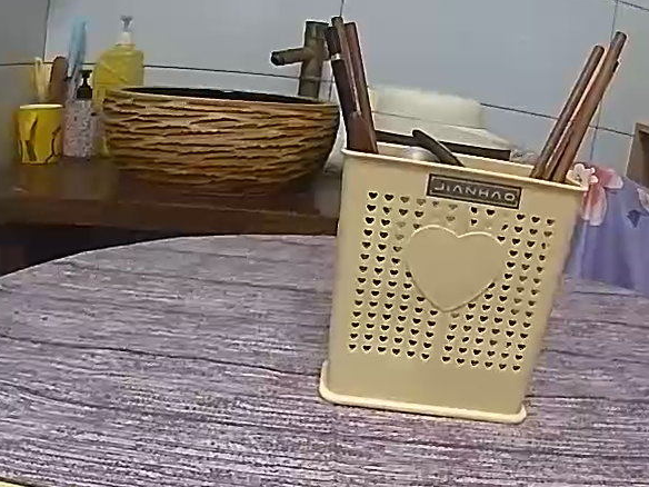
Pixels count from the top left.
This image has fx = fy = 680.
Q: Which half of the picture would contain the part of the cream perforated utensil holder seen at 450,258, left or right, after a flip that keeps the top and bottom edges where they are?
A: left
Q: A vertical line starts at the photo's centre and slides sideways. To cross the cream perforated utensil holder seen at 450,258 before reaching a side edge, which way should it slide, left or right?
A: right
